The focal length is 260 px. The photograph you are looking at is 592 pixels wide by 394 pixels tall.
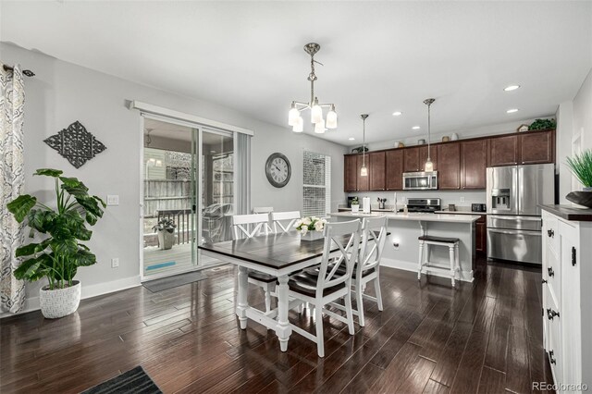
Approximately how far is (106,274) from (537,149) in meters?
7.16

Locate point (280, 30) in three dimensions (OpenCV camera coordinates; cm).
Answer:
(-14, -148, 226)

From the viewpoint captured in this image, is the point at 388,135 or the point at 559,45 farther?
the point at 388,135

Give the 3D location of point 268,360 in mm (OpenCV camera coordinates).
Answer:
(-202, 1210, 1890)

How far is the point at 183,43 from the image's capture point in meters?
2.49

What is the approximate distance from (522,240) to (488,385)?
13.2ft

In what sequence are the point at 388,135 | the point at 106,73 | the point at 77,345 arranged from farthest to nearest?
the point at 388,135 → the point at 106,73 → the point at 77,345

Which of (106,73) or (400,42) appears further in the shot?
(106,73)

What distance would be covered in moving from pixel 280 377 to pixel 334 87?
3.26 metres

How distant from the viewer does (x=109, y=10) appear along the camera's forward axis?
2045mm

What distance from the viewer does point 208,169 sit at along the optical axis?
14.1 ft

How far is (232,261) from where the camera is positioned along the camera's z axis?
203cm

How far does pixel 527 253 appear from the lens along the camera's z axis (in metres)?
4.48

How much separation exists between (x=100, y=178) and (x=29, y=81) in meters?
1.16

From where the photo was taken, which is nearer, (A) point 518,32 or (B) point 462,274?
(A) point 518,32

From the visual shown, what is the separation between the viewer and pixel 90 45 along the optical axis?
2547 millimetres

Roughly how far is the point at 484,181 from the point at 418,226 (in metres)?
2.43

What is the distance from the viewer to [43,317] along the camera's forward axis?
2516mm

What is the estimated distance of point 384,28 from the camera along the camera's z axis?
2.23m

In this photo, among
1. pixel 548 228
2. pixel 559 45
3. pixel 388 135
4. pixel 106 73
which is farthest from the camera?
pixel 388 135

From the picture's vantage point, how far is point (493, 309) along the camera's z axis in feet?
8.90

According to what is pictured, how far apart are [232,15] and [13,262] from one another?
122 inches

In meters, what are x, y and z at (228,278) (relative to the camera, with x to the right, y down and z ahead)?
(-0.97, 1.18, 3.67)
